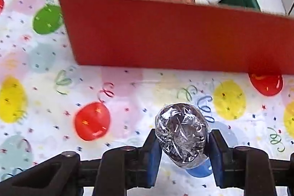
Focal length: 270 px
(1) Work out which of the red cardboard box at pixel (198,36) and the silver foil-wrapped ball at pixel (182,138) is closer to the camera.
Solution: The silver foil-wrapped ball
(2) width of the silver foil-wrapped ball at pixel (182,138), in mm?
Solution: 26 mm
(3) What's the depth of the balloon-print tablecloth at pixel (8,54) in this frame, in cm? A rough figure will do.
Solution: 27 cm
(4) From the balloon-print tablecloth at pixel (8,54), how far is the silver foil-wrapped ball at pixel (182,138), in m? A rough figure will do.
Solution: 0.25 m
